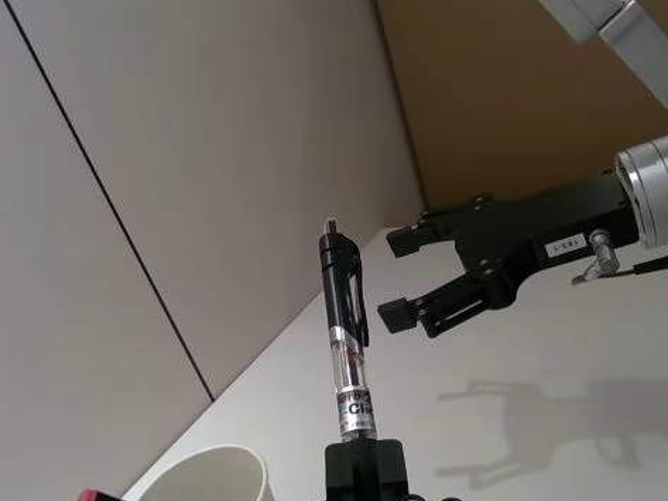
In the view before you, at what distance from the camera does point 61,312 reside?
0.484 m

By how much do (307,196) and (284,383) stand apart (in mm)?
271

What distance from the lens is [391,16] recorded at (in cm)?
87.4

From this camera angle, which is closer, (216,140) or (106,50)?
(106,50)

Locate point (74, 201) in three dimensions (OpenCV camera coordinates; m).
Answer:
(-0.231, -0.044, 0.497)

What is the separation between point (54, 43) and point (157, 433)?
1.238 feet

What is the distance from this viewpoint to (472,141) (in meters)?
0.899

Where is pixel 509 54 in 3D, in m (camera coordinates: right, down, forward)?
(0.251, -0.282, 0.803)

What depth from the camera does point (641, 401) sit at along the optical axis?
0.430m

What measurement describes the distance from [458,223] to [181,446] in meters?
0.380

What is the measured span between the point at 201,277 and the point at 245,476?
29.8 centimetres

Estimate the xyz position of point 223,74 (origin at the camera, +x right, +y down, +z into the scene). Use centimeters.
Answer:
(-12.6, -20.1, 64.3)

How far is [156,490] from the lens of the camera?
1.131 feet

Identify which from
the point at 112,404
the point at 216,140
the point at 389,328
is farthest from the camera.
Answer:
the point at 216,140

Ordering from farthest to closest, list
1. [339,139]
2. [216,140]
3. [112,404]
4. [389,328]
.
[339,139], [216,140], [112,404], [389,328]

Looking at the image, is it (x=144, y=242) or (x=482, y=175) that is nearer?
(x=144, y=242)

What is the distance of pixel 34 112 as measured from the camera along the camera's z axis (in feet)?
1.548

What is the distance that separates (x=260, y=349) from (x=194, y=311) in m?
0.115

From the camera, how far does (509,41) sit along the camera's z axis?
31.29 inches

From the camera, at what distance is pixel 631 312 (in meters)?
0.543

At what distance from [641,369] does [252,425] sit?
364mm

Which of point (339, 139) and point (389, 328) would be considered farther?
point (339, 139)

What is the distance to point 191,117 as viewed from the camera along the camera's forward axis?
60.5 centimetres
